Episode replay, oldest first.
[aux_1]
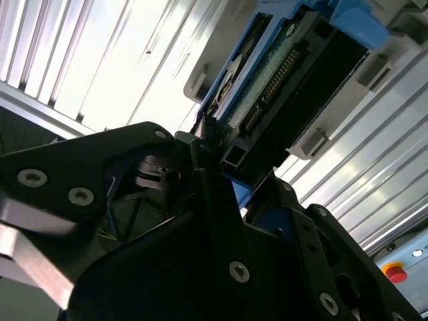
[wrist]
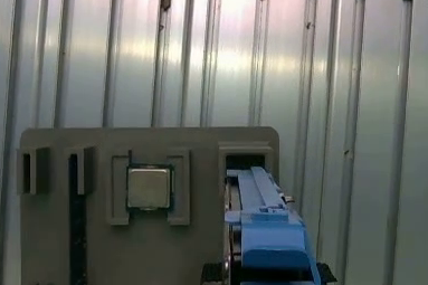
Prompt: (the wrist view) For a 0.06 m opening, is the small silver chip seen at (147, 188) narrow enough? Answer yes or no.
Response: yes

